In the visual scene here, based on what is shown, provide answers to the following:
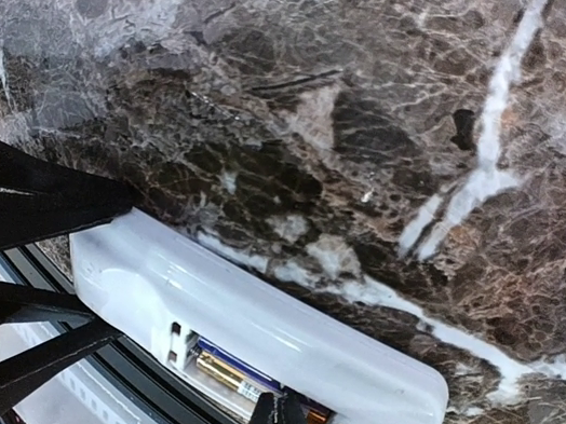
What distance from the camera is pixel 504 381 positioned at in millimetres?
83

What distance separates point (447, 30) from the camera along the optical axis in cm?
6.3

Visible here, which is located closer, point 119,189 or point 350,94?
point 350,94

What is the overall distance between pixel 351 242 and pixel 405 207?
0.054 ft

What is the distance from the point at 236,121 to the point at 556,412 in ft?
0.41

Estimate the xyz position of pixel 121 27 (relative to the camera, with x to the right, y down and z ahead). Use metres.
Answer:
(-0.048, -0.056, 0.095)

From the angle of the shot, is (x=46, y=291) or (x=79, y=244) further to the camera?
(x=46, y=291)

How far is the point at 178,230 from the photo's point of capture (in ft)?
0.37

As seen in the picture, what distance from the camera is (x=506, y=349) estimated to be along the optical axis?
81 millimetres

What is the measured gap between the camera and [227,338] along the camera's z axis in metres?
0.09

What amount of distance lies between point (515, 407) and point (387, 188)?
0.08m

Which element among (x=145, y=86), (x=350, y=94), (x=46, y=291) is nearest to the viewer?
(x=350, y=94)

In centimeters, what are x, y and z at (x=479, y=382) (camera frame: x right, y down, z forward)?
(5.6, 4.8, 8.7)

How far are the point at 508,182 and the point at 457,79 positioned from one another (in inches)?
0.95

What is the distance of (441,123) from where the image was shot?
71 mm

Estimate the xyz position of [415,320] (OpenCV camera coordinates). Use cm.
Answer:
(3.4, 2.8, 8.9)

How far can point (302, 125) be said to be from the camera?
8.4cm

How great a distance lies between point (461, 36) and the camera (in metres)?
0.06

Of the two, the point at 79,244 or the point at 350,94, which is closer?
the point at 350,94

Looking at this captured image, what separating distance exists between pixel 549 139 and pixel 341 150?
0.05 m

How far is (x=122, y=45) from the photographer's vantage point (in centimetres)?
9.7

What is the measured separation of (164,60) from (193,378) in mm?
95

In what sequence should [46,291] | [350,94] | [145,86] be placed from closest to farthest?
[350,94], [145,86], [46,291]
